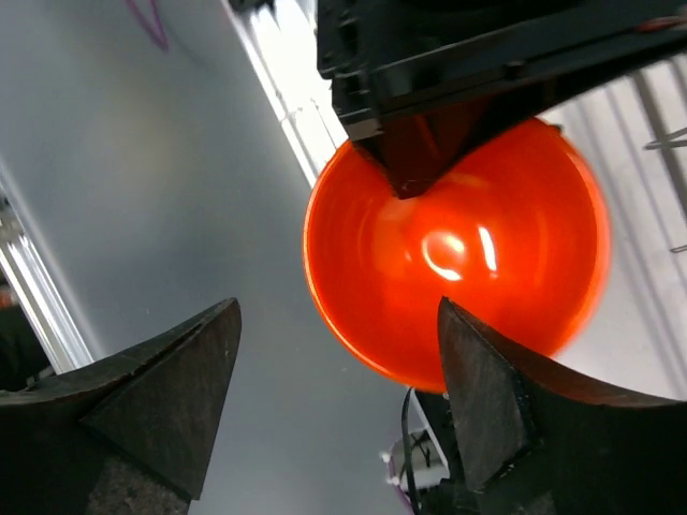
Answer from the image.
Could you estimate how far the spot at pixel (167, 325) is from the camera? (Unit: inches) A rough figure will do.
~21 in.
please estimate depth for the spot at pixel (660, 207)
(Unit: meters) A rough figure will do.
~0.34 m.
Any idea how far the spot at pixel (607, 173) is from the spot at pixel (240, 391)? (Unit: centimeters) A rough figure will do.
~46 cm.
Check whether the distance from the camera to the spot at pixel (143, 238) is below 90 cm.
Yes.
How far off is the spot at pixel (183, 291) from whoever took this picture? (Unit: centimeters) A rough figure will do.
~52 cm.
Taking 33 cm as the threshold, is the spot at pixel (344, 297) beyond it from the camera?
No.
